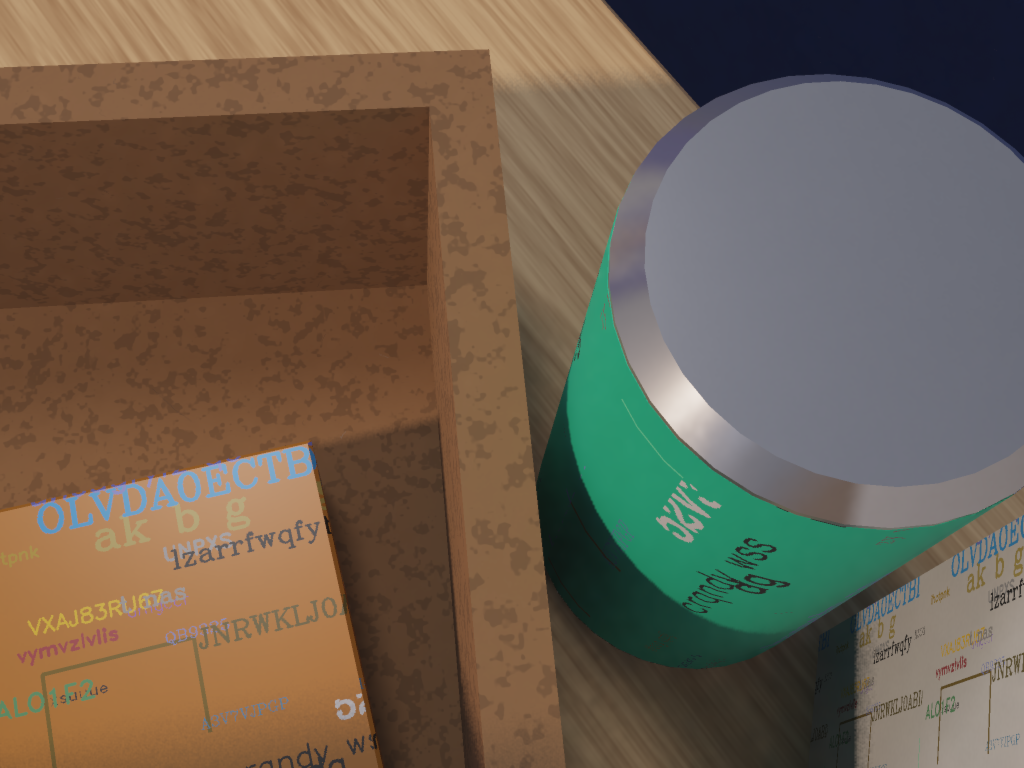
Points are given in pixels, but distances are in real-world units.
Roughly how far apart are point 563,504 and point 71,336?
0.404 ft

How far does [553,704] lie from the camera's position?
7.22 inches

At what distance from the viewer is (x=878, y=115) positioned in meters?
0.17

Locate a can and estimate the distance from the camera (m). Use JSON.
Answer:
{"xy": [787, 367], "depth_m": 0.154}

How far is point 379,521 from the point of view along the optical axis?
0.27 m

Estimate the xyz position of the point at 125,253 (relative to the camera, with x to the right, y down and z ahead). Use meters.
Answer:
(-0.081, -0.027, 0.259)

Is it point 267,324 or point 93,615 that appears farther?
point 267,324

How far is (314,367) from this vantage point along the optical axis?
0.910 ft

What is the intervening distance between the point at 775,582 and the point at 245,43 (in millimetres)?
202

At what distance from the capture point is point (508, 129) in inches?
12.09

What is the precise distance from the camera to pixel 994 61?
0.66 meters

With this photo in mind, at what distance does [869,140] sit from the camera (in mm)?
167

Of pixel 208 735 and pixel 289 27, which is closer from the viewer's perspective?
pixel 208 735

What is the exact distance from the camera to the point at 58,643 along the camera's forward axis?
22.2cm

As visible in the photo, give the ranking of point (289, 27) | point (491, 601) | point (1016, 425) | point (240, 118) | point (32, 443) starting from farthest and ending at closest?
point (289, 27) > point (32, 443) > point (240, 118) > point (491, 601) > point (1016, 425)

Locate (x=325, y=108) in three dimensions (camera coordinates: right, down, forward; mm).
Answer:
(-33, -48, 218)

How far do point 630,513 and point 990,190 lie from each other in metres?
0.07

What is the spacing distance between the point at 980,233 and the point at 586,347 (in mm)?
56
